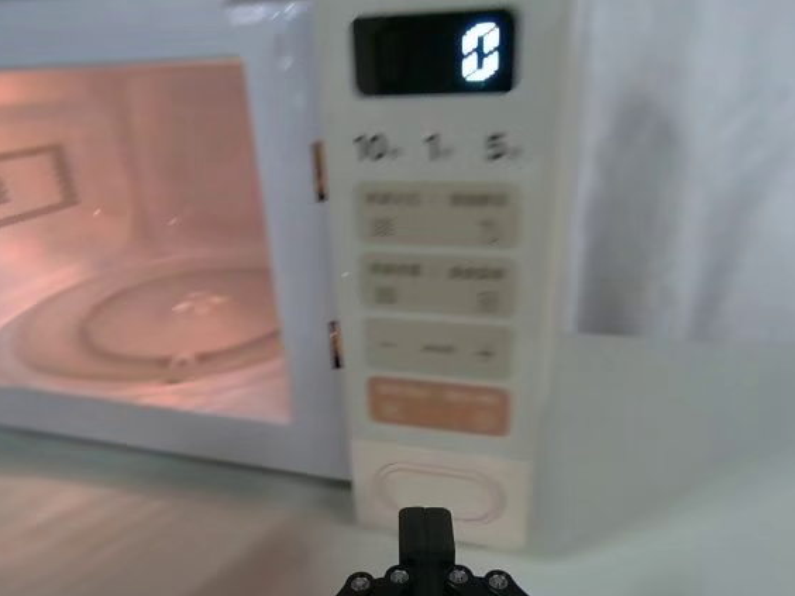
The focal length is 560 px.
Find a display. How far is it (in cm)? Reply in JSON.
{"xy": [443, 52], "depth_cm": 17.2}
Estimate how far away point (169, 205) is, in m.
0.57
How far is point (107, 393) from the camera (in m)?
0.32
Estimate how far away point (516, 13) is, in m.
0.16
